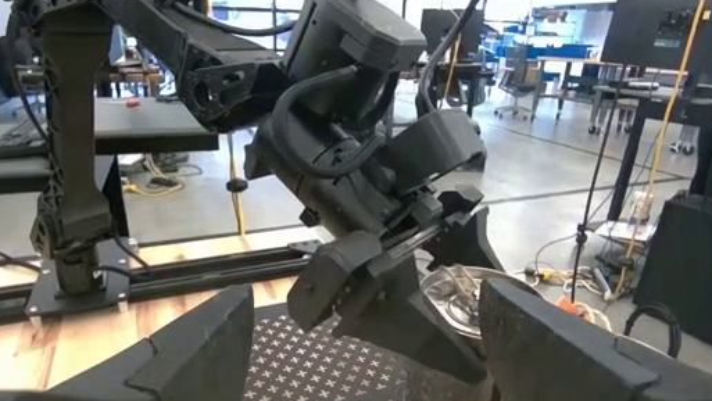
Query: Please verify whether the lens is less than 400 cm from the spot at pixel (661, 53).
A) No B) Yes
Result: B
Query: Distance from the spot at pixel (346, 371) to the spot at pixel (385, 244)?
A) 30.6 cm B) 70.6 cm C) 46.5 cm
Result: A
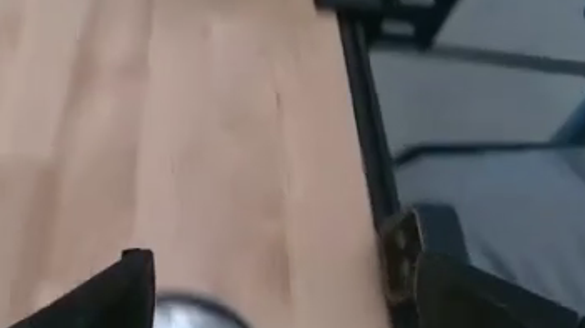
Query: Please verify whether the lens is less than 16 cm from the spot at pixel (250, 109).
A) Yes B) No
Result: B
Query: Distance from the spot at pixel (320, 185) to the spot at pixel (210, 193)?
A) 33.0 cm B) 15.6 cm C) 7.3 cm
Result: C
